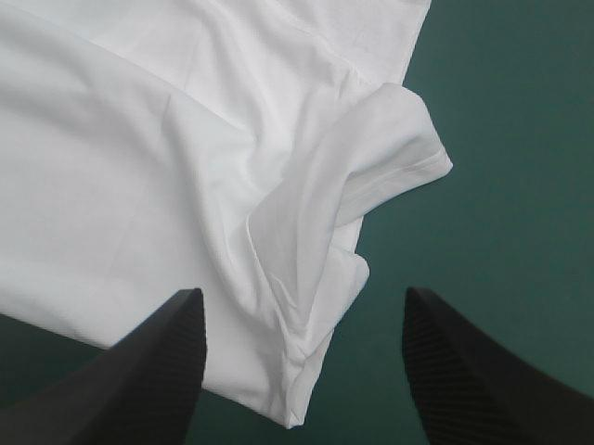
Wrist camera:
Q: How far left/right must the TCP travel to sit in line with the T-shirt at column 371, row 158?
A: 4.6 centimeters to the right
Q: remaining end effector advance to the T-shirt at column 371, row 158?
A: Around 18.0 centimeters
